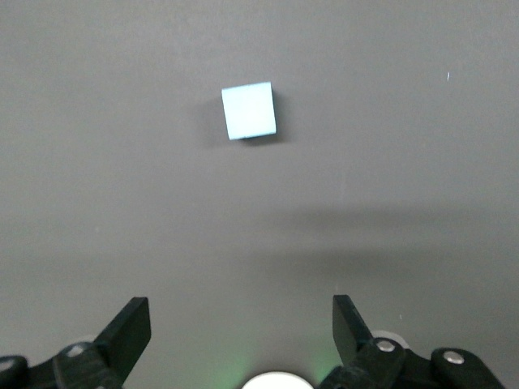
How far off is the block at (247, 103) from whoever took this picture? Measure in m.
0.380 meters
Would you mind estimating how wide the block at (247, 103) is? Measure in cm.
5.9 centimeters
